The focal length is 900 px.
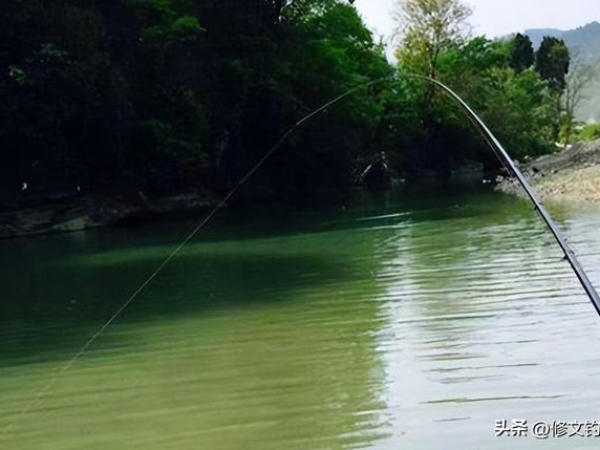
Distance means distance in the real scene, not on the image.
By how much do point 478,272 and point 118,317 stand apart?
4.43m

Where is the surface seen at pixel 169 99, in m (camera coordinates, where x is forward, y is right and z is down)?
(31.74, -4.61, -4.44)

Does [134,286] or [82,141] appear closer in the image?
[134,286]

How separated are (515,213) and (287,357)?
13153 millimetres

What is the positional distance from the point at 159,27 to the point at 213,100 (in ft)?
10.9

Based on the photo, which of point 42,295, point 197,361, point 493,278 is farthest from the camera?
point 42,295

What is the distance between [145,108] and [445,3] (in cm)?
2191

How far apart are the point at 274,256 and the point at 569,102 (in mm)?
52928

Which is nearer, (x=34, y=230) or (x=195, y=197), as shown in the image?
(x=34, y=230)

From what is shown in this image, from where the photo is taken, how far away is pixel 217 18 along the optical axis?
34.0m

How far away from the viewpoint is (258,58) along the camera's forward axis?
34.4m

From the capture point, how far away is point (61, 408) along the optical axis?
6.48 m

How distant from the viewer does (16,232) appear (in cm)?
2631

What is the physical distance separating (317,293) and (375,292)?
68cm

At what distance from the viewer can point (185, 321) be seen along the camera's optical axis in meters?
9.57

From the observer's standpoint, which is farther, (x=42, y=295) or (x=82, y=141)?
(x=82, y=141)

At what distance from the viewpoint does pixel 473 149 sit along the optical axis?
49201mm

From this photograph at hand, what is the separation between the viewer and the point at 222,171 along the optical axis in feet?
114

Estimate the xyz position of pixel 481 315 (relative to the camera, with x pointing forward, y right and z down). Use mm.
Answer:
(8422, 1701, 843)

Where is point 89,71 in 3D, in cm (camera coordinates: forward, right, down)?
(2696, -631, -459)

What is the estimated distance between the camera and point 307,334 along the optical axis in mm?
8274

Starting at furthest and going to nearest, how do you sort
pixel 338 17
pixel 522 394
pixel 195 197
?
pixel 338 17 > pixel 195 197 > pixel 522 394

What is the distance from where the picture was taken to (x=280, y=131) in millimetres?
35434
